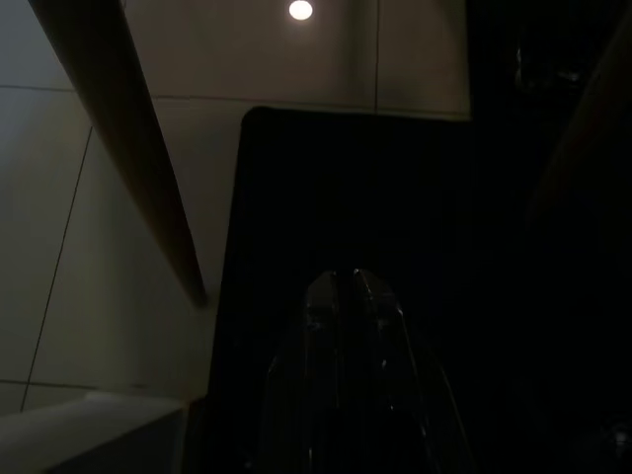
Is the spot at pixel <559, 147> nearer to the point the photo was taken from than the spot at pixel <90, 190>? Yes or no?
Yes.

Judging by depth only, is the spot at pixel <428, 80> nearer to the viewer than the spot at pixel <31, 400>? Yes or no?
No.

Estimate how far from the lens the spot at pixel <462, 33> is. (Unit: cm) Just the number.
91.4

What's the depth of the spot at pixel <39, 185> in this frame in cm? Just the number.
81.4

